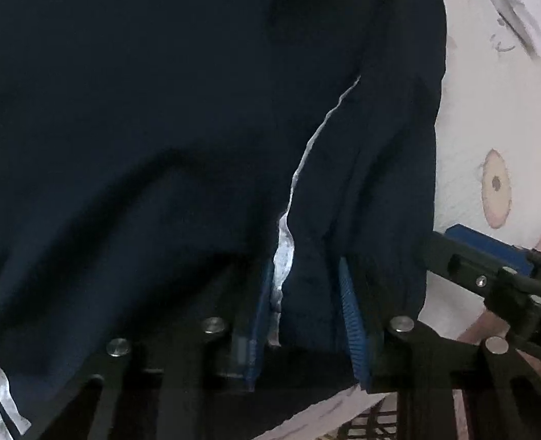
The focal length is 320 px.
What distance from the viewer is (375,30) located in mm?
148

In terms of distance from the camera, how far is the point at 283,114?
0.407ft

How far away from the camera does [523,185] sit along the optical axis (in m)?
0.223

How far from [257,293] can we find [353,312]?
2.6cm

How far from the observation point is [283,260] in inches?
4.77

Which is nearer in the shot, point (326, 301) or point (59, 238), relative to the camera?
point (59, 238)

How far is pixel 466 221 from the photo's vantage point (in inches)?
7.20

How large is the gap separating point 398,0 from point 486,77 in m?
0.131

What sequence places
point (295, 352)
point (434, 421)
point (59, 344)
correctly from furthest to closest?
point (295, 352)
point (59, 344)
point (434, 421)

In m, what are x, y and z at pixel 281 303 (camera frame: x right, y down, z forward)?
(0.004, 0.032, 0.119)

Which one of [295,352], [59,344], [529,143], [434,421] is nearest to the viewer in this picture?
[434,421]

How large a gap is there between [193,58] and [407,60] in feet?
0.354

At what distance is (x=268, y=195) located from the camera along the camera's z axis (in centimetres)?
12.1

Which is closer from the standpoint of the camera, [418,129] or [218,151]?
[218,151]

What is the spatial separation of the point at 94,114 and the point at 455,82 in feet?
0.755

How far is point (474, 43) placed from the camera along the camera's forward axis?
0.687 feet

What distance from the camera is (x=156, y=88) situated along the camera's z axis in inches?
4.07

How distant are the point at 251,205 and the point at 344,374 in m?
0.082

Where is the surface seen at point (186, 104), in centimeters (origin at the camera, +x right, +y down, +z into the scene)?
(-3.1, -4.1, 10.7)

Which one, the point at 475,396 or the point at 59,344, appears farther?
the point at 59,344

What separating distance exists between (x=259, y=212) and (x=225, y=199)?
0.014m

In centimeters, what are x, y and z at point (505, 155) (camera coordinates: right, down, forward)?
(19.9, -5.1, 21.1)

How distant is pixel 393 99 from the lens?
0.444ft
